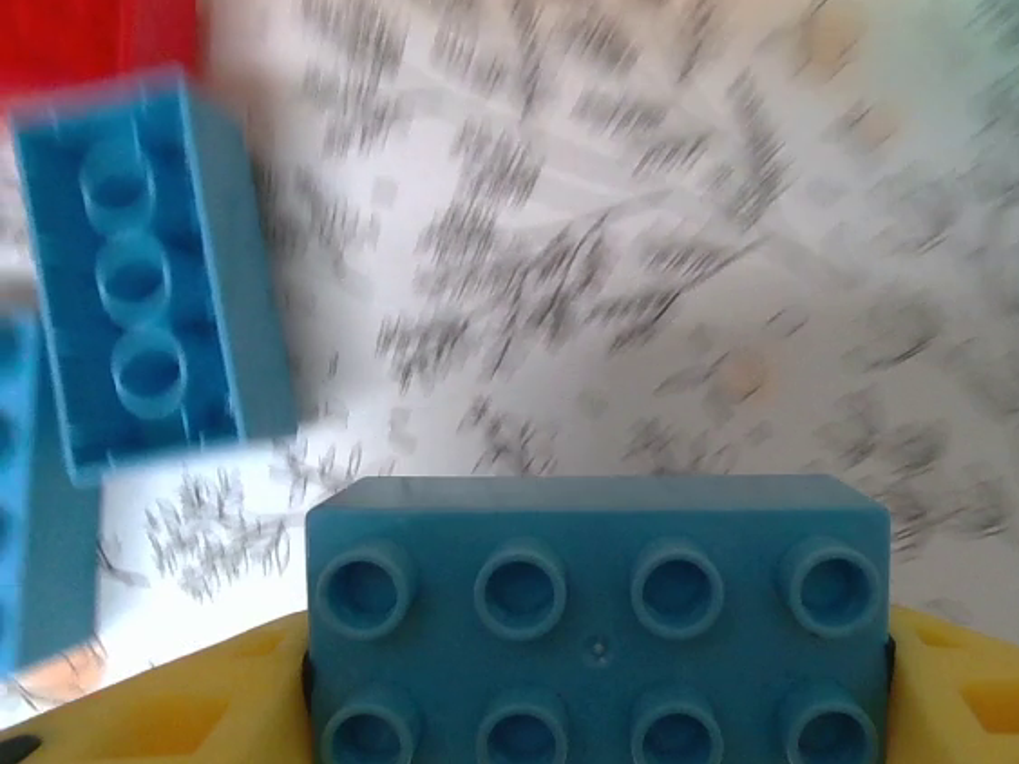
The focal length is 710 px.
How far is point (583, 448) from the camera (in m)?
0.136
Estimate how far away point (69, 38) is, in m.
0.122
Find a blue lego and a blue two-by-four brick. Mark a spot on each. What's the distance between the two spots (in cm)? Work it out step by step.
Blue lego: pixel (621, 632), depth ≈ 7.7 cm
Blue two-by-four brick: pixel (49, 516), depth ≈ 12.7 cm
Difference across the image ≈ 10.1 cm
Depth difference = 12.7 - 7.7 = 5.0 cm
Straight-line distance = sqrt(difference across the image^2 + depth difference^2) = sqrt(10.1^2 + 5.0^2) = 11.3 cm
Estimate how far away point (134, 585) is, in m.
0.139
